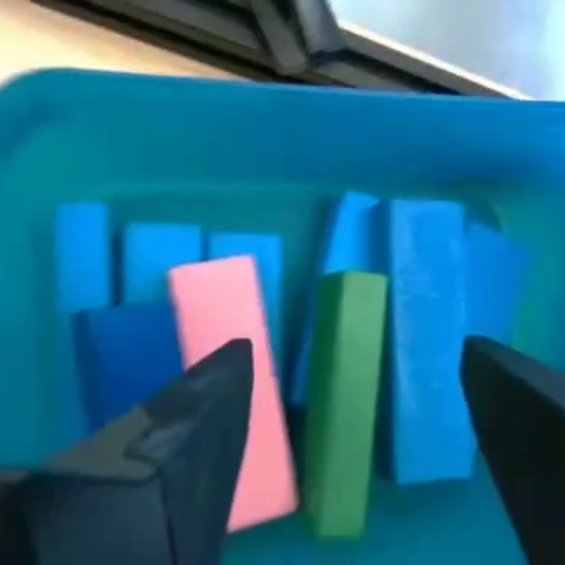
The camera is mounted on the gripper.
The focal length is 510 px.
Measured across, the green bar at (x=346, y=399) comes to 0.02 m.
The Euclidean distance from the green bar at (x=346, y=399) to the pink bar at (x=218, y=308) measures 0.04 m.
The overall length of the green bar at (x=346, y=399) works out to 0.07 m.
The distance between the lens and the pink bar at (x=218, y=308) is 0.15 m.
